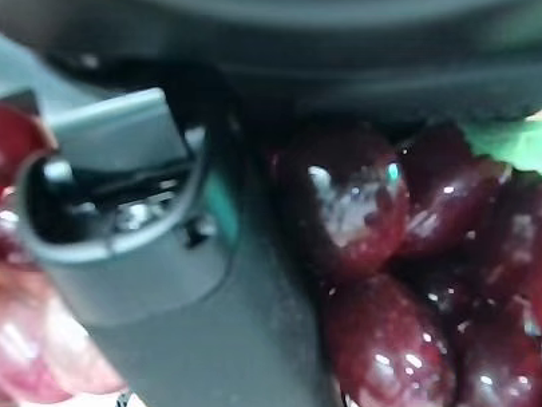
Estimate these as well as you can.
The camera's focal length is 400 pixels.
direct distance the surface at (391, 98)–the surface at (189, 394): 6 centimetres
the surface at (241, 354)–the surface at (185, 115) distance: 4 centimetres
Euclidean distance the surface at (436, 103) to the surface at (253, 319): 4 centimetres
